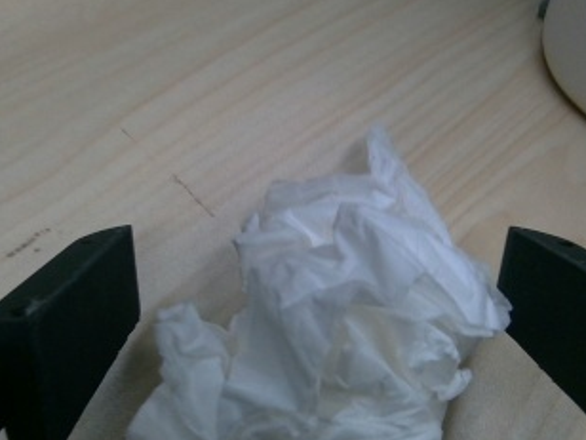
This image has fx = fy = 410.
Do you have the crumpled white tissue in sight? Yes or no? -> Yes.
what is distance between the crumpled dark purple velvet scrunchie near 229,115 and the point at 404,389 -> No crumpled dark purple velvet scrunchie in view, so I can't say.
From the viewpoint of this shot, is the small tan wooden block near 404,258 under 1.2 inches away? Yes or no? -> There isn't a small tan wooden block in this view.
